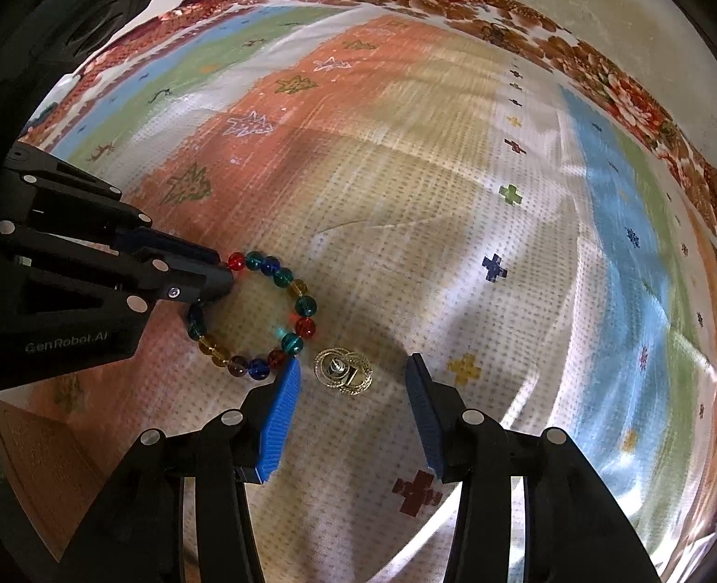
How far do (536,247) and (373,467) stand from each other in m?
0.14

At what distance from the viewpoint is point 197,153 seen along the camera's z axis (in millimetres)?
163

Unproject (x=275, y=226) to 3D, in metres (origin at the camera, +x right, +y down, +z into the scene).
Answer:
(-0.043, -0.034, 0.143)

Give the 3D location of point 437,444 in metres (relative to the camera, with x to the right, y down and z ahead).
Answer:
(0.022, 0.042, 0.069)

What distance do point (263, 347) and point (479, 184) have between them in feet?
0.51

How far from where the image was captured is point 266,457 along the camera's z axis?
0.07 meters

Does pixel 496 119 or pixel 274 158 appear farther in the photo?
pixel 496 119

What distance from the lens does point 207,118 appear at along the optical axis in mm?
180

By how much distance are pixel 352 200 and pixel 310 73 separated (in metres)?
0.17

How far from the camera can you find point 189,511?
82mm

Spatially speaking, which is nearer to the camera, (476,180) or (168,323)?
(168,323)

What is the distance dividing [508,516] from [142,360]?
15.2 centimetres

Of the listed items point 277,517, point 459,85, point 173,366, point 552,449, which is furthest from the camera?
point 459,85

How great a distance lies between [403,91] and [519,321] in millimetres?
208

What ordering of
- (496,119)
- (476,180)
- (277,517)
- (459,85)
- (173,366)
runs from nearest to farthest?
(277,517) → (173,366) → (476,180) → (496,119) → (459,85)

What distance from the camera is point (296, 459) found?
9.9 centimetres

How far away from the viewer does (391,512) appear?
0.294 ft

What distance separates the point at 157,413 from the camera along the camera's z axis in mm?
99

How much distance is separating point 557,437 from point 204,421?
131mm

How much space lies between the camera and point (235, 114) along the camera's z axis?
0.599 ft

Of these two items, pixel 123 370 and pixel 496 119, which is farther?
pixel 496 119

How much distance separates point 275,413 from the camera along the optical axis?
8.1 centimetres

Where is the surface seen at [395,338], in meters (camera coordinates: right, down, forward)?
(0.016, 0.020, 0.122)
